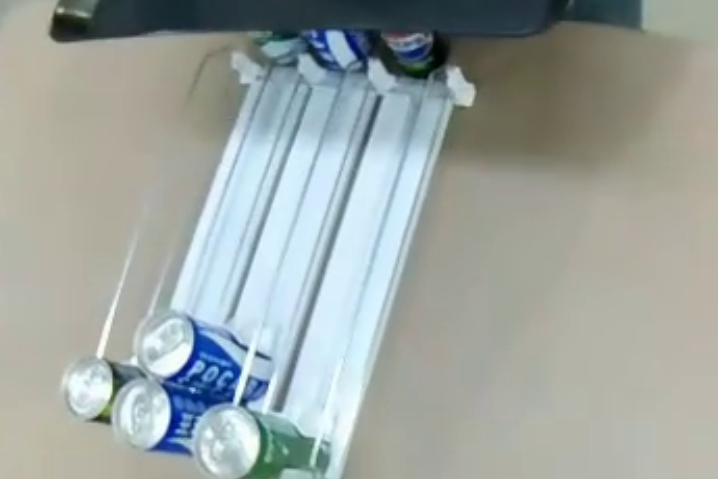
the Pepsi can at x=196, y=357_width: 5.1 cm
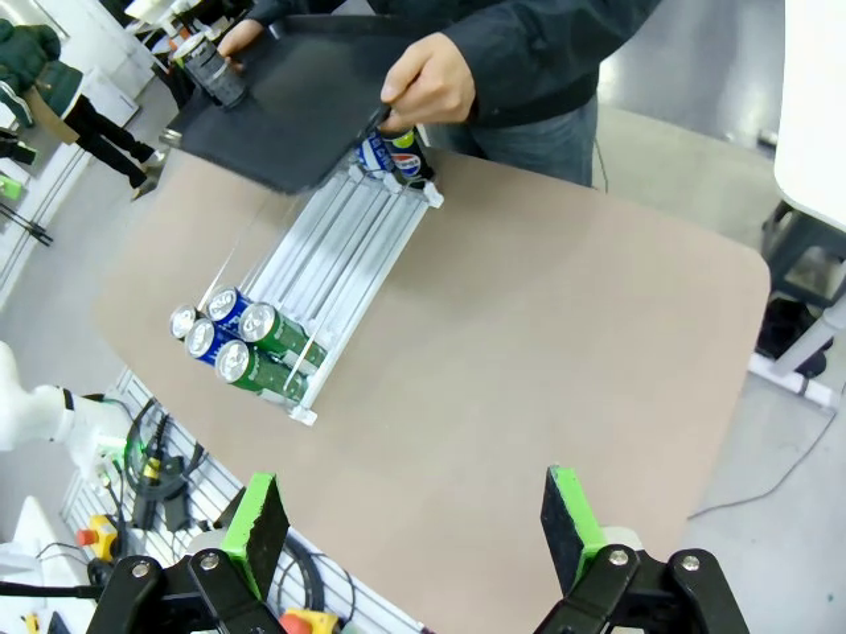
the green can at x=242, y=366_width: 4.6 cm
